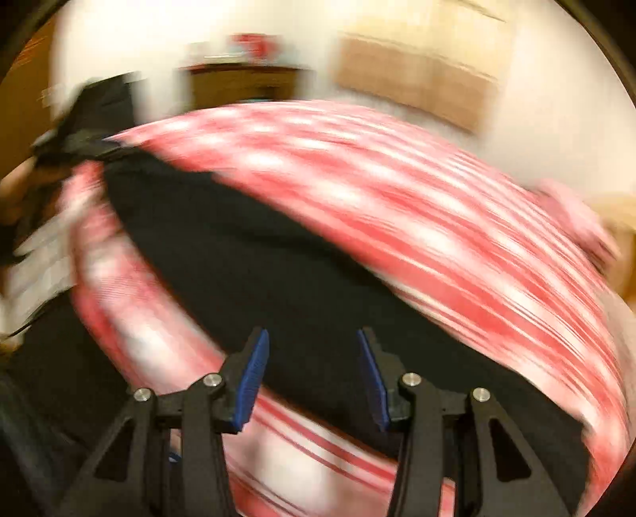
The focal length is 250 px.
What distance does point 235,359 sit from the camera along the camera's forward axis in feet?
0.289

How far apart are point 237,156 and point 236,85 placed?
1681 millimetres

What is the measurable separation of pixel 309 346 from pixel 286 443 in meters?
0.073

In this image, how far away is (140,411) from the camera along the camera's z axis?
0.054m

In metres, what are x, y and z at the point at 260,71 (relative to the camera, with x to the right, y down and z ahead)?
(-0.415, -1.676, 1.503)

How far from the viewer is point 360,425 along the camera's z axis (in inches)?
5.35

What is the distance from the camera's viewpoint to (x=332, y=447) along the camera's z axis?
5.21 inches

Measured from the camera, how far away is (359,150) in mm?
508

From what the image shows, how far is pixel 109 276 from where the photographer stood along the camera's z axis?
0.679 feet

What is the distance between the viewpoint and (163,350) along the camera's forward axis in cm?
17.1

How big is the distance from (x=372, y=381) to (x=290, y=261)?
0.154m

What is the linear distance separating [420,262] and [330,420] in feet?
0.654

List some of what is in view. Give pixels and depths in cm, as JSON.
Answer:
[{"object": "pants", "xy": [239, 247], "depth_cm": 22.7}]

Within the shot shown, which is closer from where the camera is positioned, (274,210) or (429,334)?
(429,334)

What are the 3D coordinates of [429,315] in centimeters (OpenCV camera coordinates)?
(11.4, 4.1, 20.9)

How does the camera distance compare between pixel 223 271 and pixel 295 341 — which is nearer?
pixel 295 341

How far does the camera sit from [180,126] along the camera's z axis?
469 millimetres

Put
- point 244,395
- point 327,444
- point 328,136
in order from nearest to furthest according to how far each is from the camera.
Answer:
point 244,395, point 327,444, point 328,136
